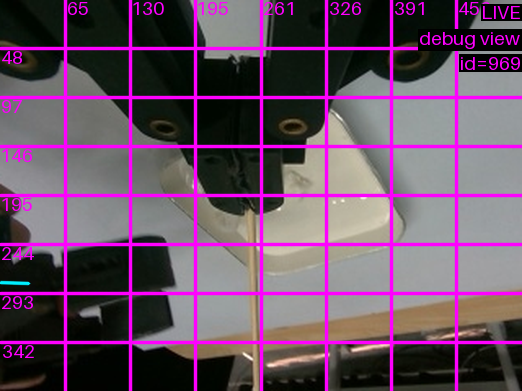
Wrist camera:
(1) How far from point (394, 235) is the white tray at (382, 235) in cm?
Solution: 1 centimeter
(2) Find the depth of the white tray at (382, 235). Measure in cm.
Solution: 28 centimeters
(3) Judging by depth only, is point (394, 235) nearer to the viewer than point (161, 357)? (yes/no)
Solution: Yes
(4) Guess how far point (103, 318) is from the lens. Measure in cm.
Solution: 22 centimeters
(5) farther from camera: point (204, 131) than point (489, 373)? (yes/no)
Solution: No
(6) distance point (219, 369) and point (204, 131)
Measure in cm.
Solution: 141 centimeters
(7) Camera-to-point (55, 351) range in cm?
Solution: 19 centimeters
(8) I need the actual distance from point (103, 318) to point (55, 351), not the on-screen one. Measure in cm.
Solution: 3 centimeters
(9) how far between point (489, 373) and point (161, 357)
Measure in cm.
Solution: 153 centimeters
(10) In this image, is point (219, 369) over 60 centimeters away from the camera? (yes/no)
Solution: Yes
